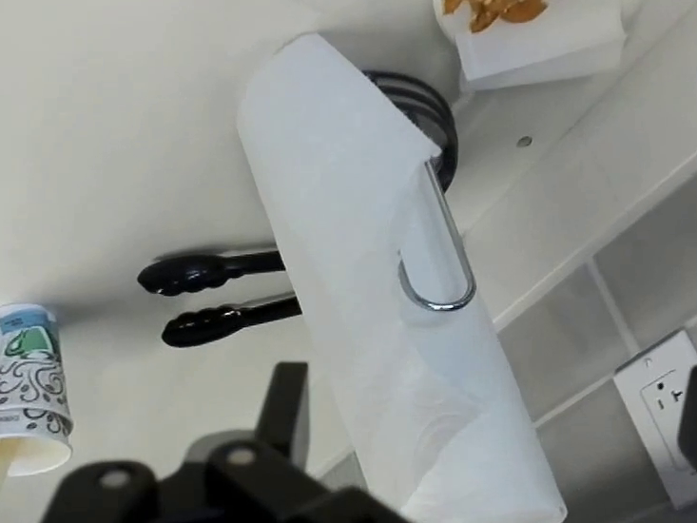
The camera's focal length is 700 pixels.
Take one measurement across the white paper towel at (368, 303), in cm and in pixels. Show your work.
Actual size ≈ 10.1 cm
Opposite edges: (308, 325), (459, 272)
Size in the image = √((459 − 308)² + (325 − 272)²) = 160 px
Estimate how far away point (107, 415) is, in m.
0.870
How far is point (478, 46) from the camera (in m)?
0.482
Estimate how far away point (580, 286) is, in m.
0.591
